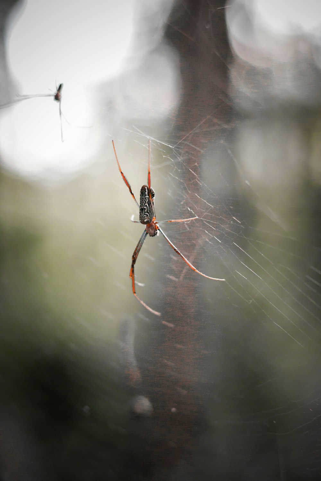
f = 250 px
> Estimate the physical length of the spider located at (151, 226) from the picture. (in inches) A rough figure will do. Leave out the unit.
4
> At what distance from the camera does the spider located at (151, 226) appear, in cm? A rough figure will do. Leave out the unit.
16
